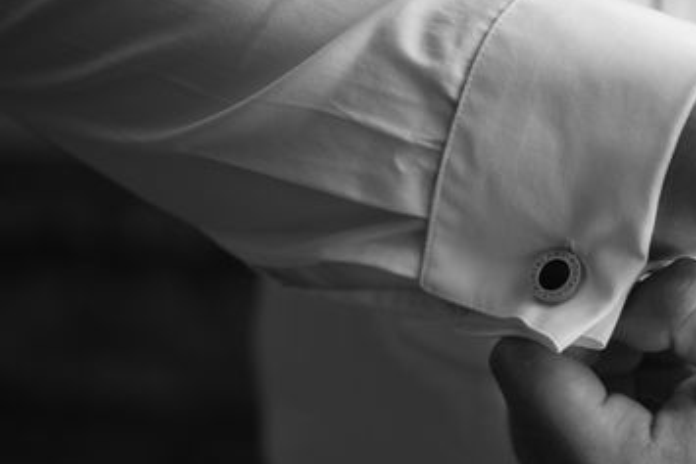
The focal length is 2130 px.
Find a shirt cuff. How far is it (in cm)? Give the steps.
Position in the image: (561, 155)
Opposite edges: (495, 316), (628, 2)
Size in the image = √((628 - 495)² + (316 - 2)²) = 341 px
Physical size ≈ 10.8 cm
Depth = focal length × physical size / size in the image = 2130 × 10.8 / 341 = 67.5 cm
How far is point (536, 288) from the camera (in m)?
0.686
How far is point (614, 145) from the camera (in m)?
0.670
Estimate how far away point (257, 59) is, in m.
0.699
